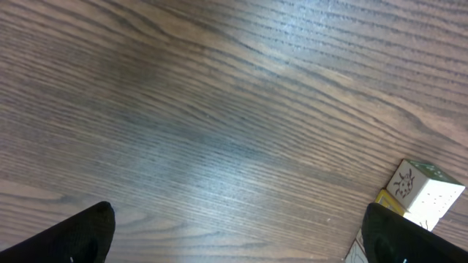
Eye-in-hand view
Operator: is the goldfish-printed cream block at [426, 190] on the gripper's right side
1: Yes
2: No
Robot: 1
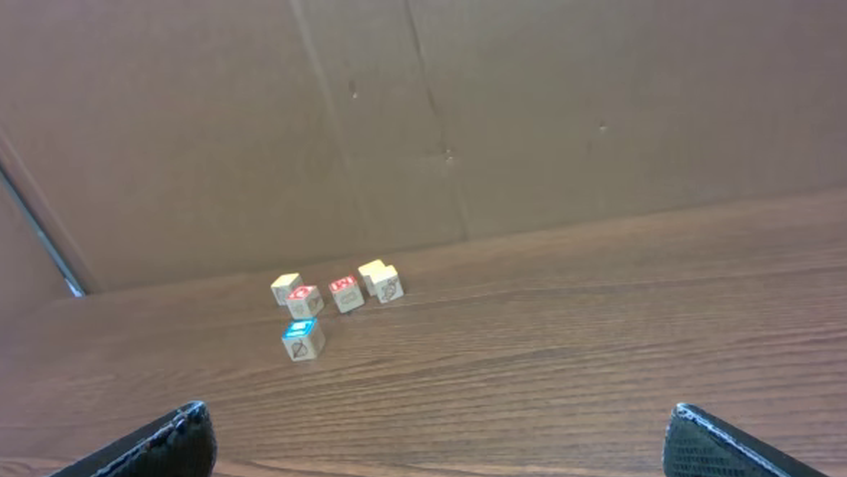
Operator: is the blue-faced cube at [304, 337] on the gripper's right side
1: Yes
2: No
Robot: 2
